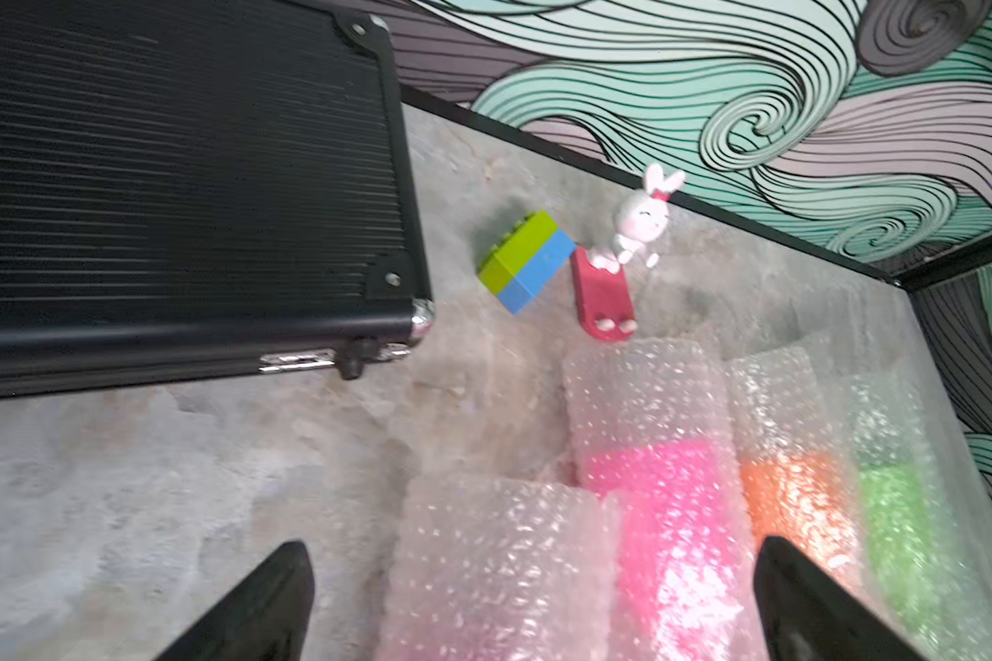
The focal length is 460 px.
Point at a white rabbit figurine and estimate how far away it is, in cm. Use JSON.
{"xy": [644, 211], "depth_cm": 33.3}
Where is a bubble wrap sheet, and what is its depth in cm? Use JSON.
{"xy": [794, 445], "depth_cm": 31.3}
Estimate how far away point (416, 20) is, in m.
0.348
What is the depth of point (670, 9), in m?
0.366
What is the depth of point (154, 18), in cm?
22.7
